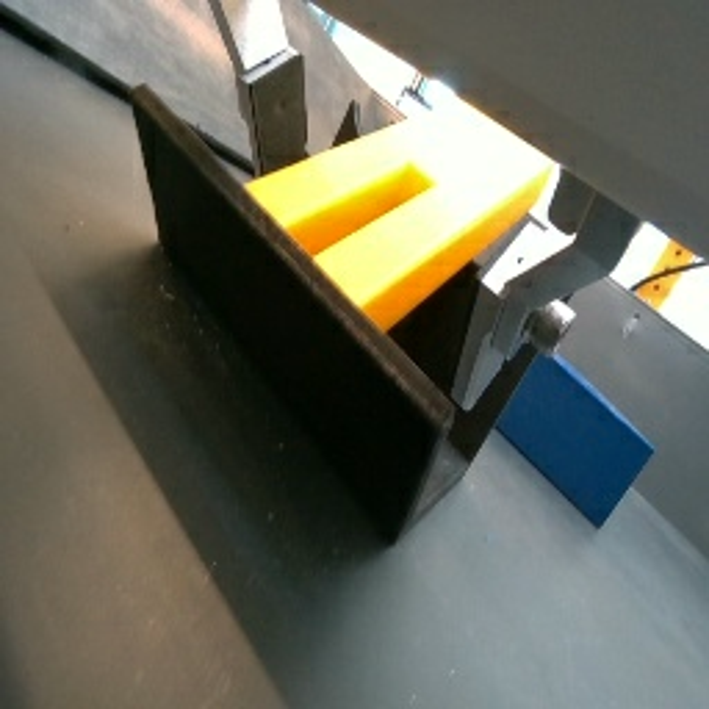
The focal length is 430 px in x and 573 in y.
Of point (139, 106) and point (314, 571), the lower depth value goes to point (314, 571).
Point (632, 602) appears at a camera distance of 21 cm.
The distance from the camera to point (34, 391) is 8 cm.
Seen from the camera, point (519, 627) lies at a depth of 13 cm.
